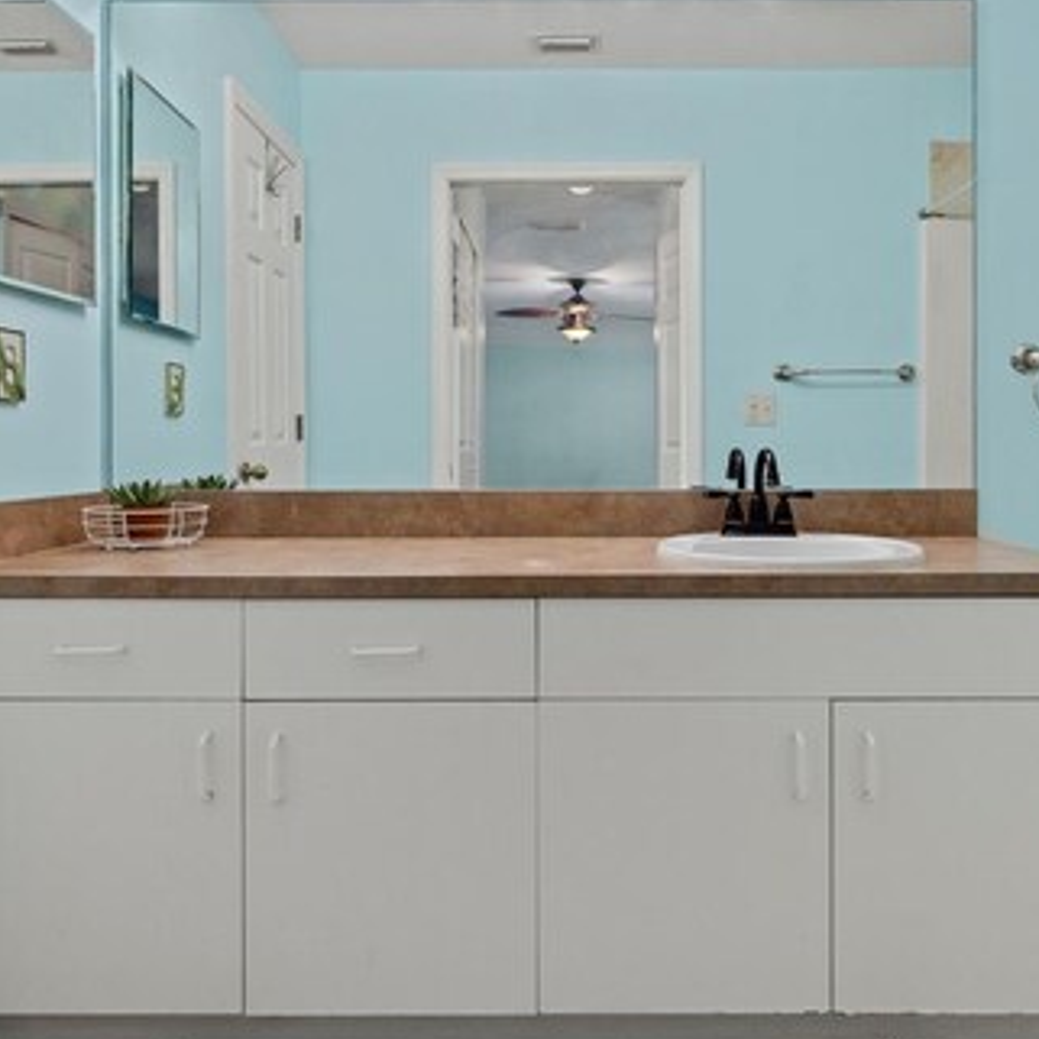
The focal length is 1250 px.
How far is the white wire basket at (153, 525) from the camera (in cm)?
230.4
